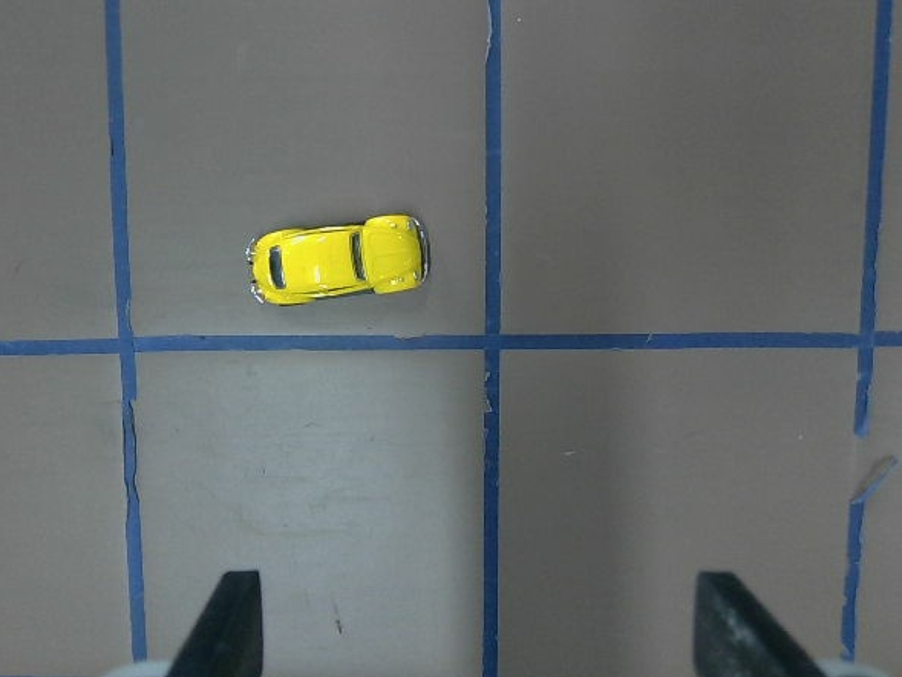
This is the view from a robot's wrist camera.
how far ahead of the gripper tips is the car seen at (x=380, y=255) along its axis 0.279 meters
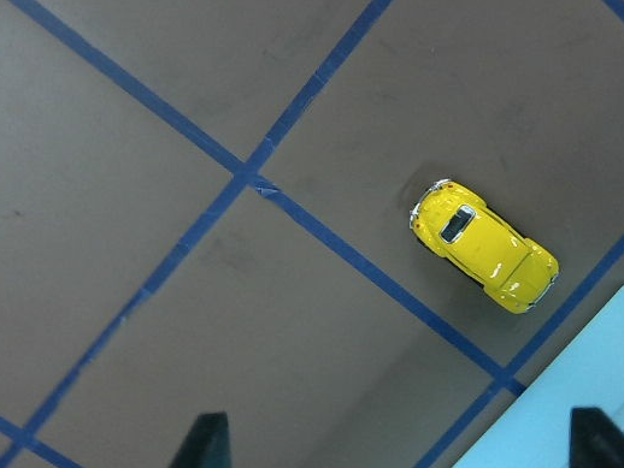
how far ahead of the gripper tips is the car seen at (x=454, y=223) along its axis 0.196 meters
